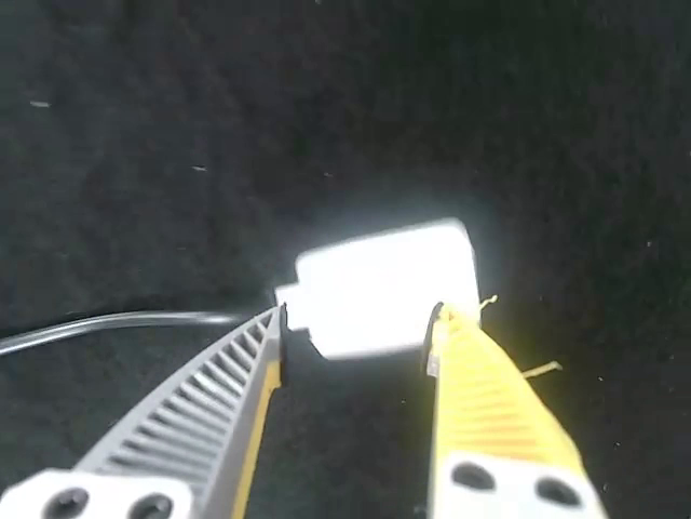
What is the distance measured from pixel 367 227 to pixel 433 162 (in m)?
0.030

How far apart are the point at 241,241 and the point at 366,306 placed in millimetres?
45

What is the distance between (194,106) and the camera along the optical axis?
0.150m

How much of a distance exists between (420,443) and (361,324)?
0.048 m

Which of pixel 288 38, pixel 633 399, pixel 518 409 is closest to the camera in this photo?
pixel 518 409

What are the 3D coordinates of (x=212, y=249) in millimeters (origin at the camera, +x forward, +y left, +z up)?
(156, 38, 1)

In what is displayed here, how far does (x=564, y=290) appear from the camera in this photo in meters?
0.167

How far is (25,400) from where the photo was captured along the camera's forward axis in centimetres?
15.8

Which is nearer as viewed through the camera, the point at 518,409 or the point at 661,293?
the point at 518,409

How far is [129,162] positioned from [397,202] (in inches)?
3.33

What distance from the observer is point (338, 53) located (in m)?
0.152

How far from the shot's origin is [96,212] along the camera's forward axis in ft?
0.499

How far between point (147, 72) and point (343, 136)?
0.062 meters

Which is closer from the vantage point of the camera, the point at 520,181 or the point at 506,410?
the point at 506,410

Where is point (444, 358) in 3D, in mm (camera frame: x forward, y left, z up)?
(109, -25, -23)

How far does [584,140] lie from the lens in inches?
6.32

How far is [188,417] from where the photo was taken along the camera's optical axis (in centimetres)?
8.8

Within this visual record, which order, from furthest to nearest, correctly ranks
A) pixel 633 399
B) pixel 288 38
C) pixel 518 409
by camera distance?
pixel 633 399 > pixel 288 38 > pixel 518 409

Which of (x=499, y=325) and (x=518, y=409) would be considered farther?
(x=499, y=325)

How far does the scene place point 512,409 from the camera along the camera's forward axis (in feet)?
0.300

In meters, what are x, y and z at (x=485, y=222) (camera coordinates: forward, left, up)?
(0.162, -0.050, 0.010)

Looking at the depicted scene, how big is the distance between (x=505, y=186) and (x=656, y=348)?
0.079 metres

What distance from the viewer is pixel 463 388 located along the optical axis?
98 mm
